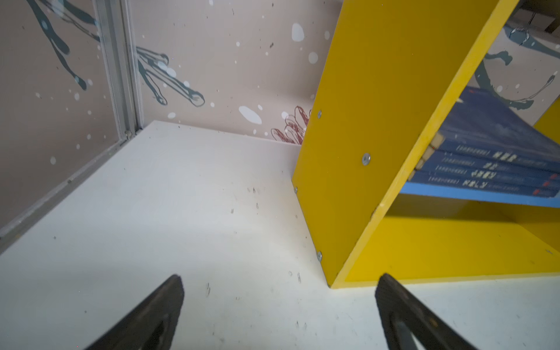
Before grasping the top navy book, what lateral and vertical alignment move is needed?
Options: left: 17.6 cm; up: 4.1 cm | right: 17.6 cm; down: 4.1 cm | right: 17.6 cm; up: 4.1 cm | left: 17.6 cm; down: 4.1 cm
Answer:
right: 17.6 cm; up: 4.1 cm
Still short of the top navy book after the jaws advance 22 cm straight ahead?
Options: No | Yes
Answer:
No
